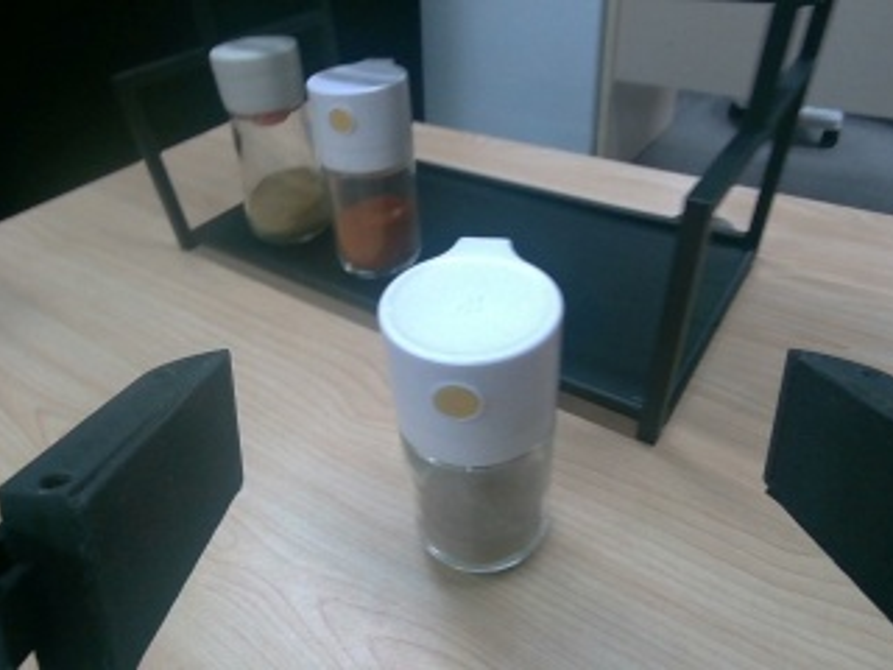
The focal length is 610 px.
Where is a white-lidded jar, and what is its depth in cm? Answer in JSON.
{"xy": [470, 311], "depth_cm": 19.6}
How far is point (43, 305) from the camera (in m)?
0.471
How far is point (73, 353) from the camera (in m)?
0.419
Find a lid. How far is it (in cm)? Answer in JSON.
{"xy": [252, 62], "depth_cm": 38.9}
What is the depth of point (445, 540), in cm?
24.8
